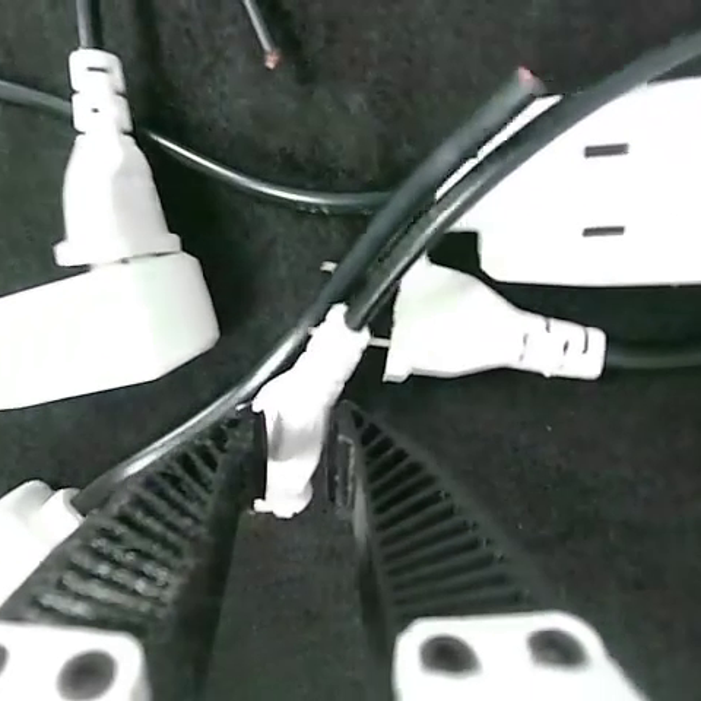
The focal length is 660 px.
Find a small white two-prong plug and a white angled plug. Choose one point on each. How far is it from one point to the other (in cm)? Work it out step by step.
Small white two-prong plug: pixel (322, 358), depth ≈ 12.2 cm
White angled plug: pixel (72, 339), depth ≈ 12.4 cm
Offset across the image ≈ 4.7 cm
Depth offset = 12.4 - 12.2 = 0.2 cm
Distance = sqrt(offset across the image^2 + depth offset^2) = sqrt(4.7^2 + 0.2^2) = 4.7 cm
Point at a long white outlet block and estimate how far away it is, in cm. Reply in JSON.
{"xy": [672, 167], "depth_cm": 9.5}
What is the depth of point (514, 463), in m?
0.132
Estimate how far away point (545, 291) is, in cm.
12.2
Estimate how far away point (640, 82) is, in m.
0.096
